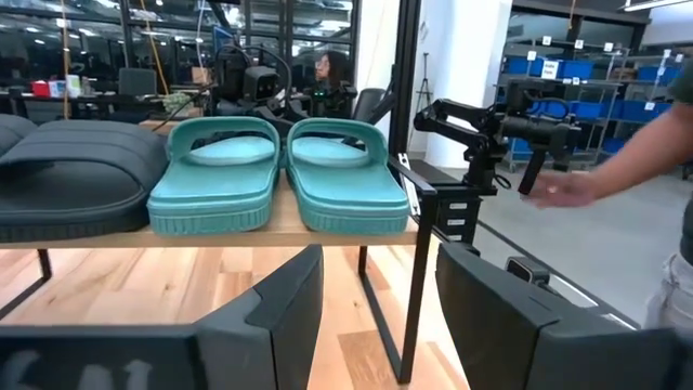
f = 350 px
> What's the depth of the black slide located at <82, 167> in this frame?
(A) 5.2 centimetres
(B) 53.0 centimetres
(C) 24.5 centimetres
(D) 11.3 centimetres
(C)
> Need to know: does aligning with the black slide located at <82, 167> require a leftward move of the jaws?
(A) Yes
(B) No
(A)
